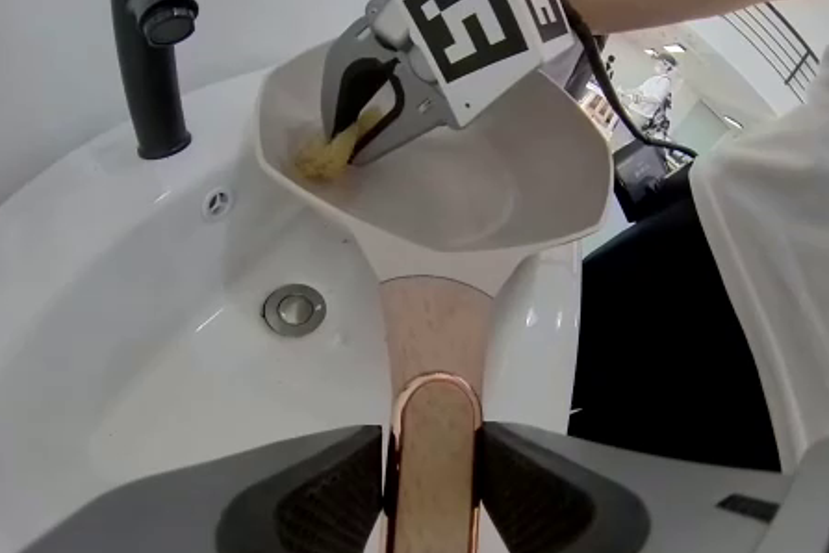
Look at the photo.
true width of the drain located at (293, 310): 5 cm.
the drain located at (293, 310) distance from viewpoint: 25 cm.
